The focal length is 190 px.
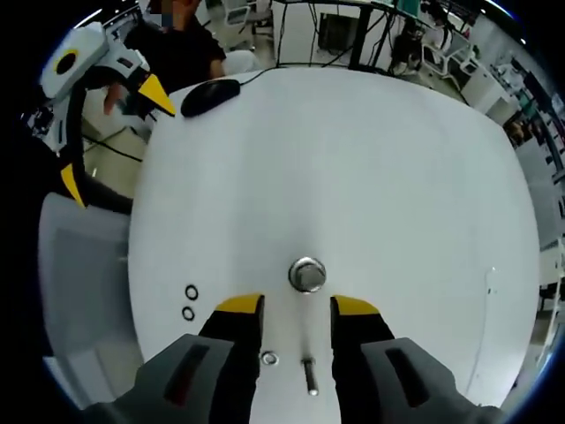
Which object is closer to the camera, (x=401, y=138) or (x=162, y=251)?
(x=162, y=251)

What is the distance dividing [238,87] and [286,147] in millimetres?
153

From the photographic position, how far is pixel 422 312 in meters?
0.169

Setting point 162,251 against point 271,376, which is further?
point 162,251

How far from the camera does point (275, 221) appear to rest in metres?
0.204

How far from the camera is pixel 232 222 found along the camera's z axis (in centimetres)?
20.4

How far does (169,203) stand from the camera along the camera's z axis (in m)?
0.211

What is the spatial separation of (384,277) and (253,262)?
14.6 centimetres

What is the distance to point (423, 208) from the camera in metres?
0.206

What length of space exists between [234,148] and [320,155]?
0.114m

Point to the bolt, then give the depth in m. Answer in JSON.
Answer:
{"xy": [305, 275], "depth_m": 0.126}

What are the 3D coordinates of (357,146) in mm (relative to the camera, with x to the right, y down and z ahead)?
(92, -95, 231)

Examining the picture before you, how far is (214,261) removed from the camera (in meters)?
0.191

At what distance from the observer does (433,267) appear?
0.184 meters

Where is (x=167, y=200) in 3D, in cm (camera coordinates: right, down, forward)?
(-16.4, -2.1, 21.3)

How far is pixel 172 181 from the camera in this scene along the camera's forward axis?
0.722 ft

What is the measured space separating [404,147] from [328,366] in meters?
0.313
